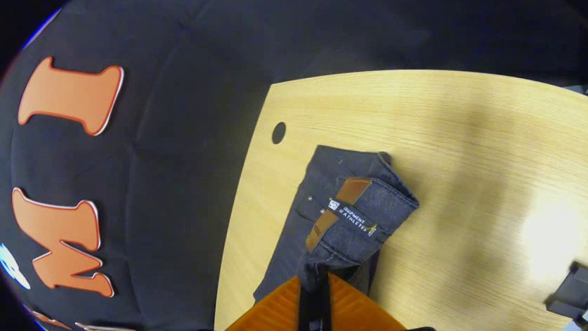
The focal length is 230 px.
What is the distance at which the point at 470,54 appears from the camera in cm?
51.0

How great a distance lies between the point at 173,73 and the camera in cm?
40.2

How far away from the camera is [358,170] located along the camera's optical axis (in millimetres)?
303

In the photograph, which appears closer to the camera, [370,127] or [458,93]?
[458,93]

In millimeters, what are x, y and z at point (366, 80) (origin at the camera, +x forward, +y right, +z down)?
(340, 117, -164)

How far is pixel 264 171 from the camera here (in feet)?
1.683

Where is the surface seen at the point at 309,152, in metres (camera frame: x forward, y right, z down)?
(0.409, 0.028, -0.026)

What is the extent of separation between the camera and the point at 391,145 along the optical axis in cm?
28.2

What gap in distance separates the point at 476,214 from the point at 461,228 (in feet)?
0.078

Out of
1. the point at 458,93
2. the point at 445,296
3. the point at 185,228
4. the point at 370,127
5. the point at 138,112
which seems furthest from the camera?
the point at 185,228

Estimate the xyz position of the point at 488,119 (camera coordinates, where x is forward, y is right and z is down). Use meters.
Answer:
(0.178, 0.216, -0.066)

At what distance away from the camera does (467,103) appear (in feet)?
0.661

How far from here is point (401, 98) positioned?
28.2 cm

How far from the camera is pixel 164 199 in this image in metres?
0.470

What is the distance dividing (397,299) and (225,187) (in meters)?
0.495

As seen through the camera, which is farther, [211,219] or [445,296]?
[211,219]

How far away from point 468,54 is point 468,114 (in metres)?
0.631

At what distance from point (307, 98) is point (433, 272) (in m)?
0.416

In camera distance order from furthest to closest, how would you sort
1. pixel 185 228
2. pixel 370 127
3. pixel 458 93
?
pixel 185 228, pixel 370 127, pixel 458 93

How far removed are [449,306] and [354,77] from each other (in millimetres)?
412

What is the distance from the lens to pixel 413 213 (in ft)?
0.758

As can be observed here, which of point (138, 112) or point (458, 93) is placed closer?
point (458, 93)

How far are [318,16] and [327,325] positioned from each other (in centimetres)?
71.9
